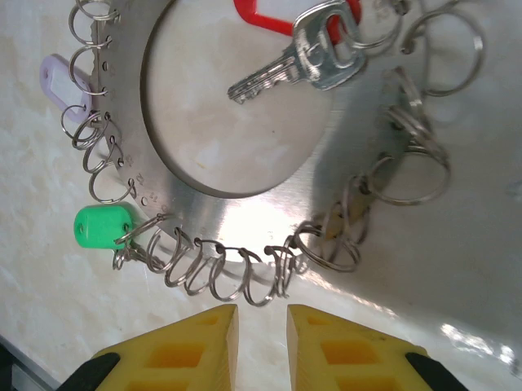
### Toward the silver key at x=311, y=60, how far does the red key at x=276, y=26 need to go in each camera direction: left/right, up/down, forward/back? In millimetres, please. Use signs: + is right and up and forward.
12, -14, -3

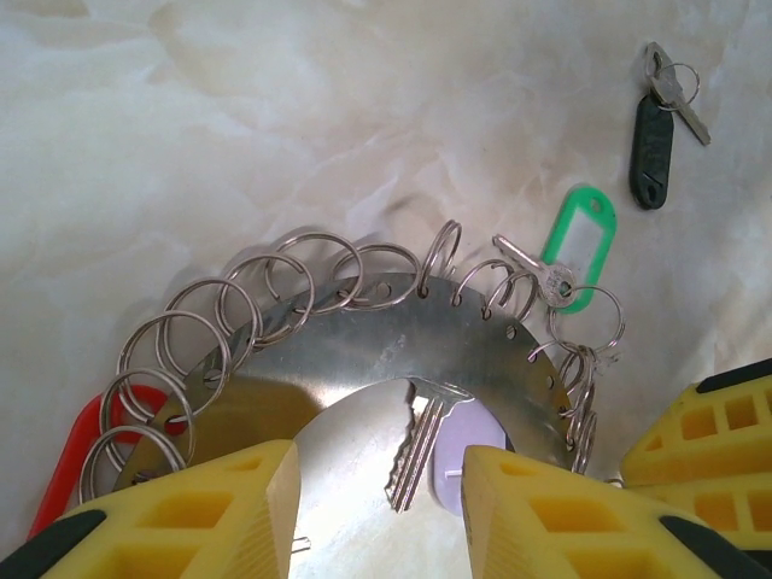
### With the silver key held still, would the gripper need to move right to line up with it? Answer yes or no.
Yes

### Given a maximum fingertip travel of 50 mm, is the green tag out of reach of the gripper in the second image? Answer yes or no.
Yes

